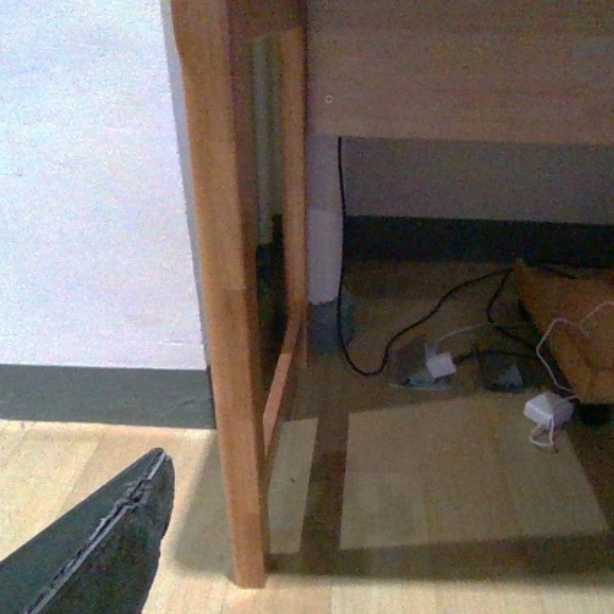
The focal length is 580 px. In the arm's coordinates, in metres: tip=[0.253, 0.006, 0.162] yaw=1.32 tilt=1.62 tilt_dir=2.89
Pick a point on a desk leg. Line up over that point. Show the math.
Desk leg: at (227, 289)
Spot straight below the gripper: below the image
Error right in the image ~ -0.103 m
Error up in the image ~ 0.360 m
Image right, in the arm's axes = (cos(yaw), sin(yaw)) = (cos(1.32), sin(1.32)) = (0.248, 0.969)
Image up, in the arm's axes = (-sin(yaw), cos(yaw)) = (-0.969, 0.248)
Move = error right * image right + error up * image up = -0.103 * (0.248, 0.969) + 0.360 * (-0.969, 0.248) = (-0.374, -0.011) m
Goal = tip + move = (0.253, 0.006) + (-0.374, -0.011) = (-0.121, -0.005) m
Length of the move = sqrt((-0.374)**2 + (-0.011)**2) = 0.374 m
Lined up to begin with (within 0.02 m)? 0.374 >= 0.02, so no
